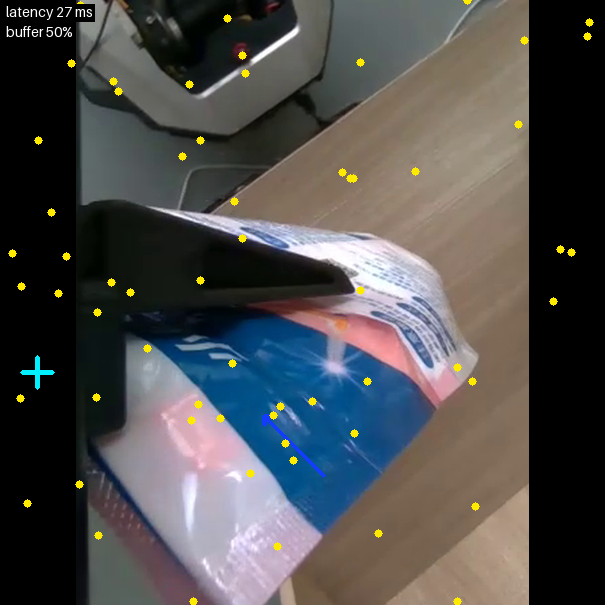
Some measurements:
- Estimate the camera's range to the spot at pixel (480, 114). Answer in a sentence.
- From the viewpoint of this photo, the spot at pixel (480, 114) is 407 mm away.
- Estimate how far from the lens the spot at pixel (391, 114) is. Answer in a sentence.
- The spot at pixel (391, 114) lies at roughly 391 mm from the camera.
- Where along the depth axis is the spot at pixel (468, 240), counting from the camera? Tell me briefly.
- The spot at pixel (468, 240) sits 435 mm from the camera.
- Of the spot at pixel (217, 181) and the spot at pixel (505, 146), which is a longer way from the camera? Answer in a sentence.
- Comparing how far the spot at pixel (217, 181) and the spot at pixel (505, 146) are from the camera, the farther is the spot at pixel (217, 181).
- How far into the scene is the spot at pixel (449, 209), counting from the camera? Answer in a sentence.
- In this image, the depth of the spot at pixel (449, 209) is roughly 423 mm.
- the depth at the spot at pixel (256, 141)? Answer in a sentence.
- The distance from the camera to the spot at pixel (256, 141) is 1098 mm.
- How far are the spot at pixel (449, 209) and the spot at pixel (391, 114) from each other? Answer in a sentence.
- As the crow flies, the spot at pixel (449, 209) to the spot at pixel (391, 114) is 108 mm.
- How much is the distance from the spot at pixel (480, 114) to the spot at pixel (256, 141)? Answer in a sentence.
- The straight-line distance between the spot at pixel (480, 114) and the spot at pixel (256, 141) is 785 mm.
